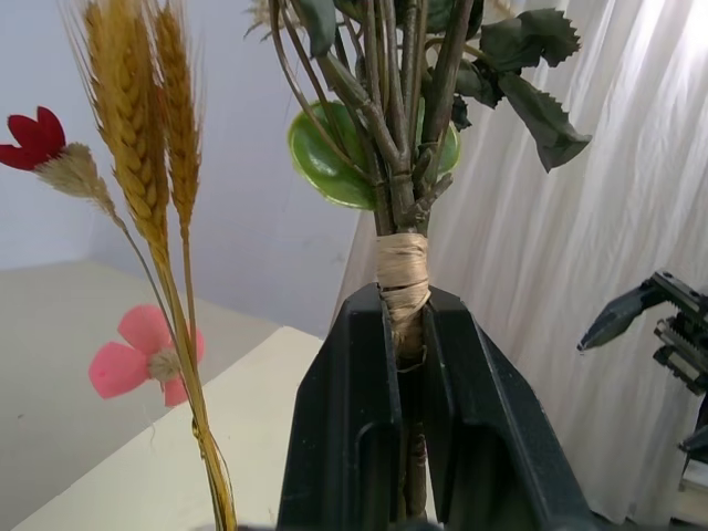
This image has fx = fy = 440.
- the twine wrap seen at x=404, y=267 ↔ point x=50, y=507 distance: 34 centimetres
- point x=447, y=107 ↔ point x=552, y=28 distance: 4 centimetres
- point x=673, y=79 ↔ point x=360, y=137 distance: 131 centimetres
